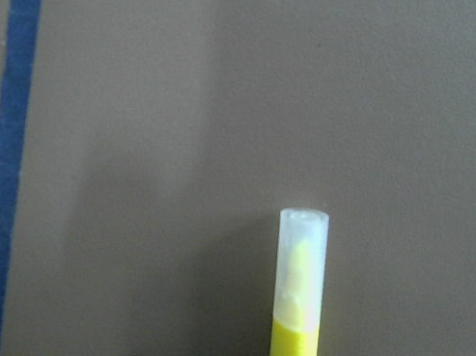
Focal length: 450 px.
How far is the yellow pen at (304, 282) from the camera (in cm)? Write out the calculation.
Real size ≈ 1.5 cm
Endpoints: (276, 281), (322, 284)
Apparent size = sqrt((322 - 276)^2 + (284 - 281)^2) = 46 px
Distance from the camera = focal length * real size / apparent size = 450 * 1.5 / 46 = 14.7 cm
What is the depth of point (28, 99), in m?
0.15
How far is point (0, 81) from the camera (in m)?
0.15
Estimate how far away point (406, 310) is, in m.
0.16
